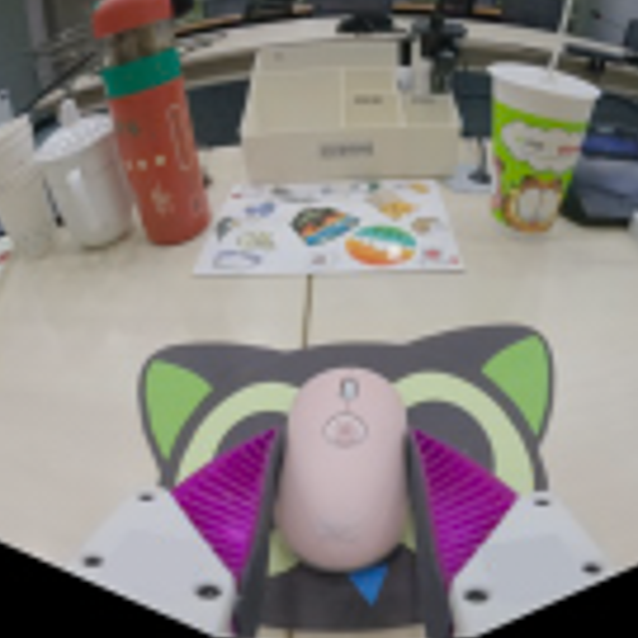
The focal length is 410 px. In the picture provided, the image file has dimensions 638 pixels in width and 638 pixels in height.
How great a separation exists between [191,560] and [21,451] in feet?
0.699

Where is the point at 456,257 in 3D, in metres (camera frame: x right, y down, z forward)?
(0.105, -0.046, 0.303)

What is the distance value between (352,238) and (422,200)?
0.089 metres

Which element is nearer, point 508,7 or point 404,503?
point 404,503

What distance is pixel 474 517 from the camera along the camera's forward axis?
0.100 m

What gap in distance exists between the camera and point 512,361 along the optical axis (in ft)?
0.751

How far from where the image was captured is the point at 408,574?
0.155 meters

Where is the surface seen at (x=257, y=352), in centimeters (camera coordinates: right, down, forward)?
(-3.8, 2.1, 25.3)

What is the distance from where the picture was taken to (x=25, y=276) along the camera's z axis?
0.339 meters

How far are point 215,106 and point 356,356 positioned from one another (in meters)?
2.007

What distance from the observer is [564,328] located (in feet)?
0.802

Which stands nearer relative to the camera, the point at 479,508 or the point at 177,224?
the point at 479,508

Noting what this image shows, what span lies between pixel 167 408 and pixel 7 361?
168mm

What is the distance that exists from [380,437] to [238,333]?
13.9 centimetres

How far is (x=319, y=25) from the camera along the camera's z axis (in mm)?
1496

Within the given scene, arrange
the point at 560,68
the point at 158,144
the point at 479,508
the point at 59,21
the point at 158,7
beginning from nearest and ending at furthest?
the point at 479,508, the point at 158,7, the point at 158,144, the point at 560,68, the point at 59,21

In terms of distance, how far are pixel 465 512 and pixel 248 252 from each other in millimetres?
268

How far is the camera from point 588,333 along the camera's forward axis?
0.782 ft

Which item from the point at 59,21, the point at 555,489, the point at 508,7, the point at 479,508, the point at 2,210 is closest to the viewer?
the point at 479,508

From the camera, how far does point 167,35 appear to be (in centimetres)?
24.2

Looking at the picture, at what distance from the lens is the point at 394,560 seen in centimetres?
16.1

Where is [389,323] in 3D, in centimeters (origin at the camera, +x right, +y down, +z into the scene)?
(4.5, 0.3, 26.3)

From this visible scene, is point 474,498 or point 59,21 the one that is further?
point 59,21
